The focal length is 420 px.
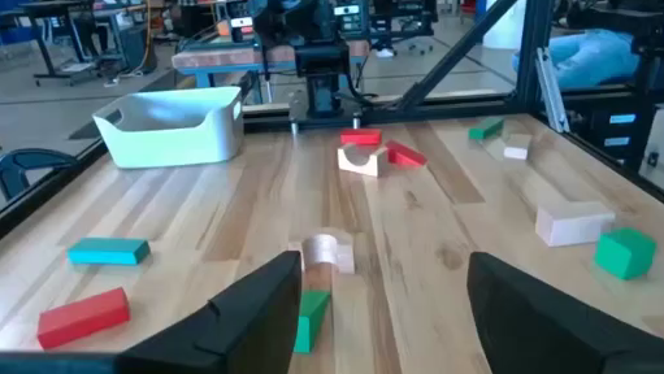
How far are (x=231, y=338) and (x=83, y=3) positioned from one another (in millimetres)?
5098

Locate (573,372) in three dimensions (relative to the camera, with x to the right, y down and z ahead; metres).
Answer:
(0.038, 0.029, 0.063)

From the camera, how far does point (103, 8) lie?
166.38 inches

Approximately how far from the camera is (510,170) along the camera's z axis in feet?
1.768

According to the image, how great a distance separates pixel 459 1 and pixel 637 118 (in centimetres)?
415.1

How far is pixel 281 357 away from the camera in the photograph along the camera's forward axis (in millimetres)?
84

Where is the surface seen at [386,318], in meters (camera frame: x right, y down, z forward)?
(0.043, 0.103, 0.322)

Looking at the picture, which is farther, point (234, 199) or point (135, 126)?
point (135, 126)

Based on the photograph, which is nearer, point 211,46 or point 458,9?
point 211,46

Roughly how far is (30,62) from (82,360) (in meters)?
6.218

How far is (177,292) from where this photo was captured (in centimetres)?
37.3

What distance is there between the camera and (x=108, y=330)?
33.7 centimetres

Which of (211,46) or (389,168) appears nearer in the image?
(389,168)

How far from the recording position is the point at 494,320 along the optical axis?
89 mm

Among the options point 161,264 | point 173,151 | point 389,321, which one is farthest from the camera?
point 173,151

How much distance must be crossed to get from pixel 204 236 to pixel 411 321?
0.244m

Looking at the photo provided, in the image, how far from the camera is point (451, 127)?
700 mm

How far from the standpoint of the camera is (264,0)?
1.776 ft

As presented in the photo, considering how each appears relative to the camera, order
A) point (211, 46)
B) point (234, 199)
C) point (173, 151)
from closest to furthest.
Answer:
point (234, 199), point (173, 151), point (211, 46)

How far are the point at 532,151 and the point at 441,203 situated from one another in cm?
21.0

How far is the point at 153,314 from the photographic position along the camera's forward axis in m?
0.350

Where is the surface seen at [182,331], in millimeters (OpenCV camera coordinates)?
(-23, 22, 65)

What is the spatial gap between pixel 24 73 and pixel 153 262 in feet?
21.070
